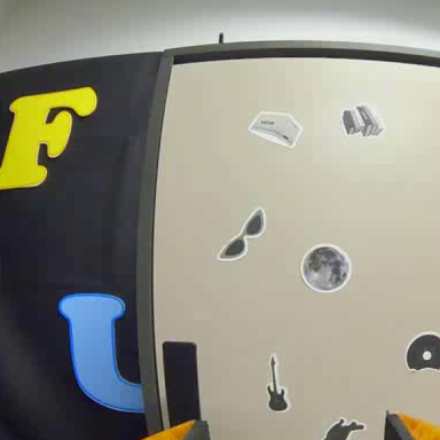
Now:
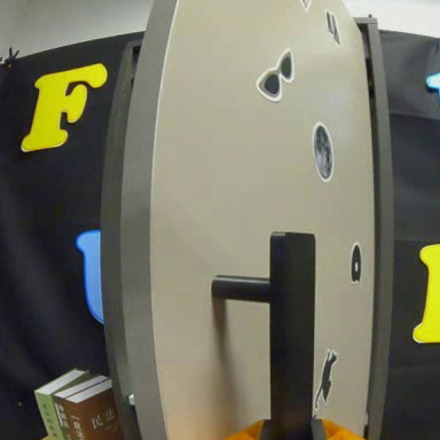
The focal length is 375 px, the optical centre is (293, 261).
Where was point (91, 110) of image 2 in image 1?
[76, 143]
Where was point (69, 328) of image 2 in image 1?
[52, 402]
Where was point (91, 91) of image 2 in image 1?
[77, 119]
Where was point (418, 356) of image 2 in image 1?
hidden
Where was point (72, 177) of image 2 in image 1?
[52, 225]
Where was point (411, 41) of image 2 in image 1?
hidden
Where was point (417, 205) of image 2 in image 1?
hidden
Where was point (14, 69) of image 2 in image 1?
out of view
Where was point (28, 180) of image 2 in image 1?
out of view
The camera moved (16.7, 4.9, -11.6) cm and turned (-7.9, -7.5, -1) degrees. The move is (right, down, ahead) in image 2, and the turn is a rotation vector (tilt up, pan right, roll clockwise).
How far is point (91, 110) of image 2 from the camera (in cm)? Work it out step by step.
In image 1: (76, 143)
Lens distortion: too large to triangulate
Depth by eye ≈ 91.9 cm
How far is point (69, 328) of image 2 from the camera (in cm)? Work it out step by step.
In image 1: (52, 402)
Lens distortion: too large to triangulate
Depth by eye ≈ 89.9 cm
